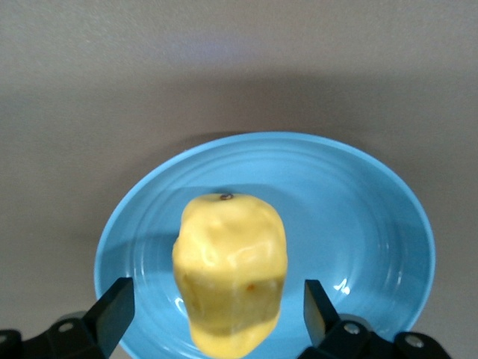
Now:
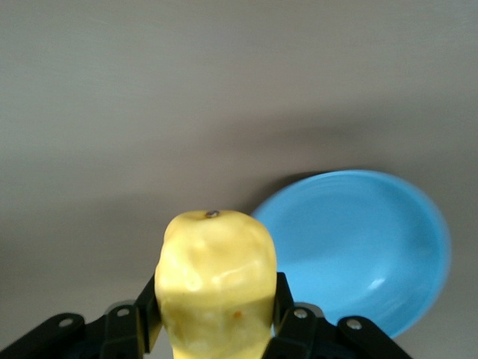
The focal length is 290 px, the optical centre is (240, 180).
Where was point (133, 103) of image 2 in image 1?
out of view
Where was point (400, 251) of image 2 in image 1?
[360, 270]
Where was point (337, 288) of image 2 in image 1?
hidden
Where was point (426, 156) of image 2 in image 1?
[418, 127]
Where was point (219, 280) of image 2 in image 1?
moved
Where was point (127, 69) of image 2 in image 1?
out of view
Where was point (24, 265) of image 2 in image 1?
out of view
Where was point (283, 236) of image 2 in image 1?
hidden
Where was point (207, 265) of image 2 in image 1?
moved
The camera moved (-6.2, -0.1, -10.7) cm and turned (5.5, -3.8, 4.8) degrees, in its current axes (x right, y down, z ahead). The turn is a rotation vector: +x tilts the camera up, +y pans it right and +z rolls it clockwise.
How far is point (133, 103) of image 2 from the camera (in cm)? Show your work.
Match in image 1: out of view, so can't triangulate
Estimated depth: about 25.1 cm
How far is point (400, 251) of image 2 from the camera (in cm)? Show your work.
Match in image 1: (360, 270)
Lens distortion: small
Corrected for the turn = (360, 270) rotated by (-5.5, 3.8, -4.8) degrees = (397, 293)
Shift in y = 293 - 251 = 42 px
Pixels from centre = 293 - 180 = 113 px
Depth = (focal length * move down - pixels from centre * move ahead) / shift = (290 * (-0.1) - 113 * (-10.7)) / 42 = (-29 - (-1209.1)) / 42 = 1180.1 / 42 = 28.1 cm
